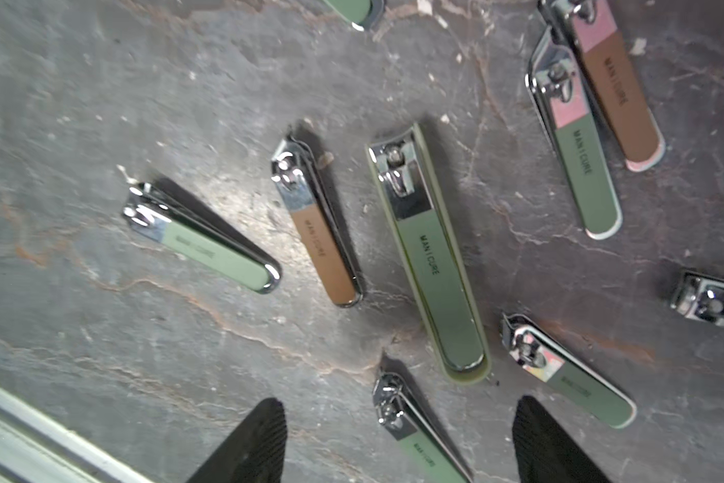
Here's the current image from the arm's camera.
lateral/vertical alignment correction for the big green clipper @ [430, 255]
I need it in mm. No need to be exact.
9 right and 32 up
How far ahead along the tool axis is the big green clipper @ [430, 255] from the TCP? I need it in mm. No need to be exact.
32
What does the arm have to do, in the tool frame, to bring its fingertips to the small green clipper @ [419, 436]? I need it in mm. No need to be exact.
6 right, 30 down and 18 forward
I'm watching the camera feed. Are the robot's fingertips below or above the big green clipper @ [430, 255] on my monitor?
below
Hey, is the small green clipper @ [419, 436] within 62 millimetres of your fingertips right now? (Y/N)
Y
